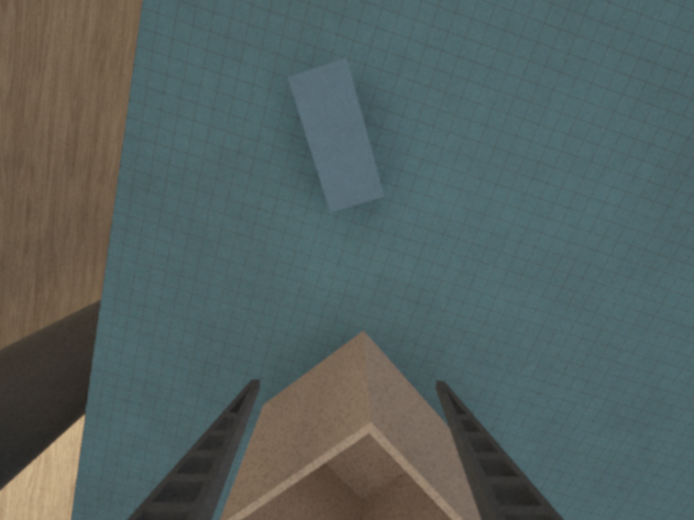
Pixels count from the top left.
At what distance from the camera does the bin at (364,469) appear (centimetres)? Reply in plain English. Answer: The camera is separated from the bin at (364,469) by 24 cm.
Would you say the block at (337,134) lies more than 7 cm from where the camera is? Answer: Yes.
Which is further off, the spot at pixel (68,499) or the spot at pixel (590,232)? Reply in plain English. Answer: Measured from the camera, the farther of the spot at pixel (68,499) and the spot at pixel (590,232) is the spot at pixel (68,499).
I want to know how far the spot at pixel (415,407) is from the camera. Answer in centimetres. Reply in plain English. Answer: The image puts the spot at pixel (415,407) at a depth of 20 cm.
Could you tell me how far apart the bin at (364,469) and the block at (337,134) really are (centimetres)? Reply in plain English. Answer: Measured point to point, the bin at (364,469) and the block at (337,134) are 22 cm apart.
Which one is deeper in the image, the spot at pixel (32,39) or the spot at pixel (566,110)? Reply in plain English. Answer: Of the spot at pixel (566,110) and the spot at pixel (32,39), the one with the larger depth is the spot at pixel (32,39).
